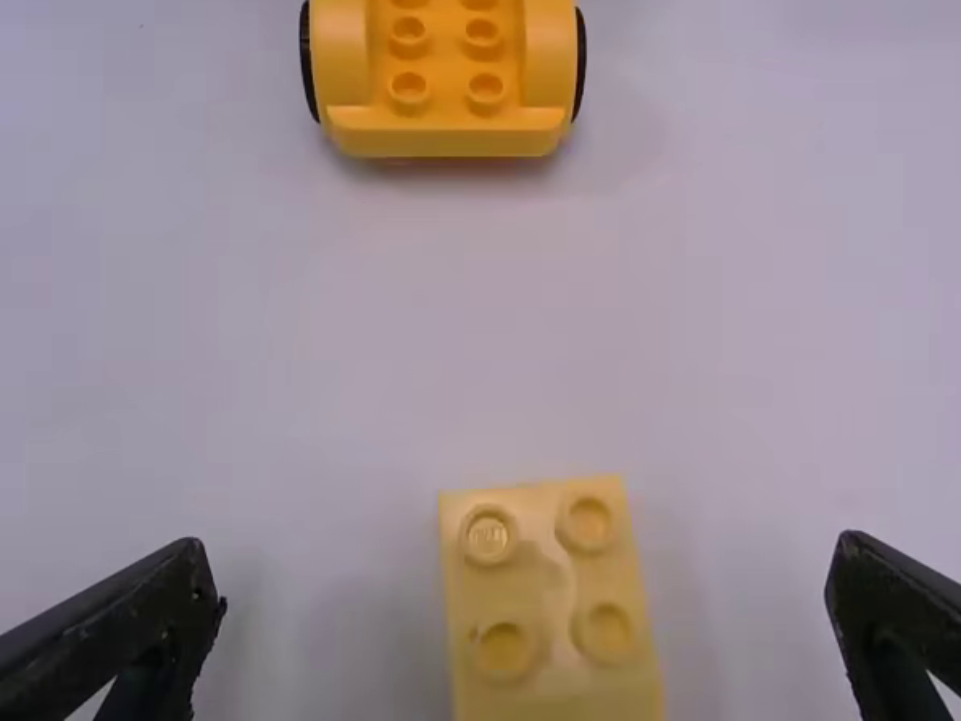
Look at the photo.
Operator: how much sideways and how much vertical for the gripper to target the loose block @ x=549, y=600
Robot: Right: 0.4 cm; down: 0.6 cm
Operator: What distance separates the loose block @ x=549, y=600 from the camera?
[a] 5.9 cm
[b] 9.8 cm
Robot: b
